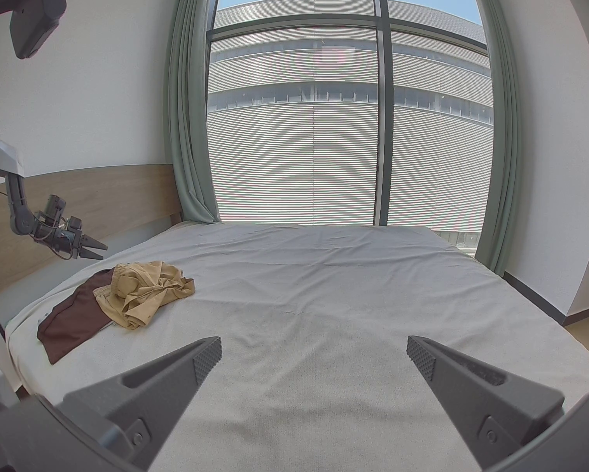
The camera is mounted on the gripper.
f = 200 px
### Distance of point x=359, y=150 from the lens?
141.3 cm

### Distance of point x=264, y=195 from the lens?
156.7 cm

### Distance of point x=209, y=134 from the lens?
146.5 cm

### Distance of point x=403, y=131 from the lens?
121.6 cm

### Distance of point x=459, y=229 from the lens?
131.4 cm

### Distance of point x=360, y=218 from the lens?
155.5 cm

